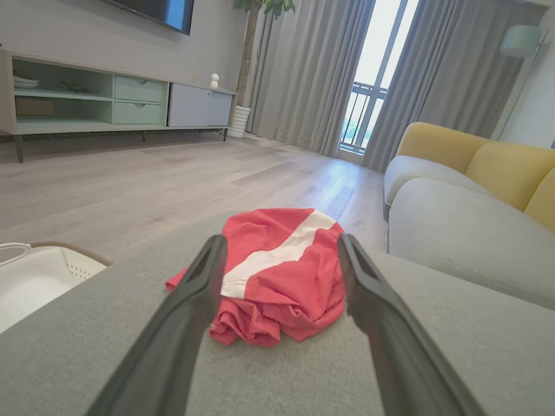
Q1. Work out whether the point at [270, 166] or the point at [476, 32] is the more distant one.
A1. the point at [476, 32]

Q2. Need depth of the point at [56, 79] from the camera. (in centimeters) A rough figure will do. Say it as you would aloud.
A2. one hundred fifty-seven centimetres

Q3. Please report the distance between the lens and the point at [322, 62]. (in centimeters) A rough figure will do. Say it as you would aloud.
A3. three hundred fifty-three centimetres

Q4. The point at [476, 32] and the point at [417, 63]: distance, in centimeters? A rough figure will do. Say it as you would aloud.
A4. sixty-three centimetres

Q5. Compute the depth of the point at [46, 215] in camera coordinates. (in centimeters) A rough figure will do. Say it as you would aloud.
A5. one hundred one centimetres

